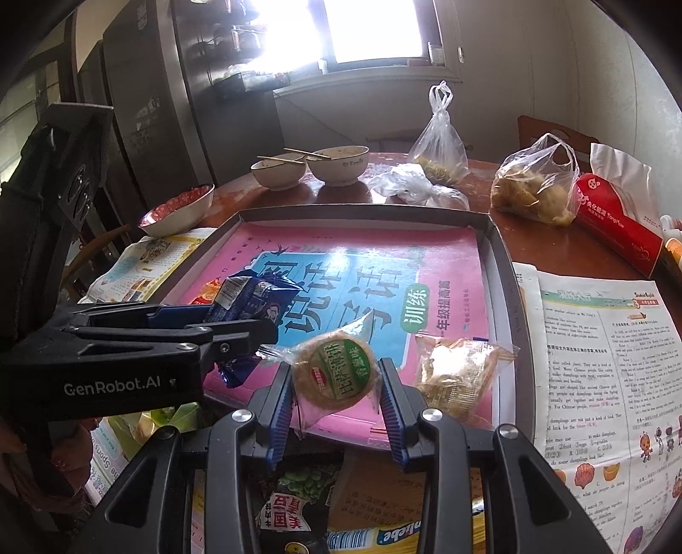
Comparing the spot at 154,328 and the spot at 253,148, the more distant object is the spot at 253,148.
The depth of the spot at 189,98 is 60 centimetres.
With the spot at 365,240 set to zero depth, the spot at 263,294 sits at -12 centimetres.
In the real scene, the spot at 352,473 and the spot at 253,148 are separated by 123 centimetres, point to point.
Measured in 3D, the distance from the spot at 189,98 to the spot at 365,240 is 91 centimetres.
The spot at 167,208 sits 46 centimetres from the camera.
